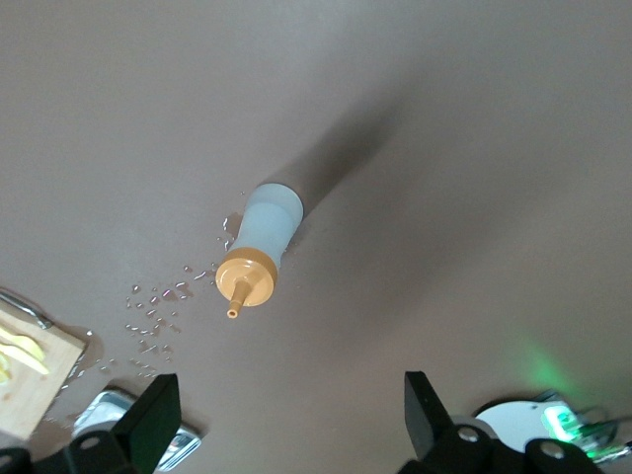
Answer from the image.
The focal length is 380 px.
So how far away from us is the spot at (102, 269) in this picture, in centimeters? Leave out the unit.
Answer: 54.9
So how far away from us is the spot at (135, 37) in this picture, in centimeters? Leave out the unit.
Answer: 39.4
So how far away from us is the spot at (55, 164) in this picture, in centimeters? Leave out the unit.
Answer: 47.3
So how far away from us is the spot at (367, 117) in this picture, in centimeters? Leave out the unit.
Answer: 41.5
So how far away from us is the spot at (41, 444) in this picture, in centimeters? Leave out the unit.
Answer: 79.7
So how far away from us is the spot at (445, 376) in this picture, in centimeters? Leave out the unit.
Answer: 60.2
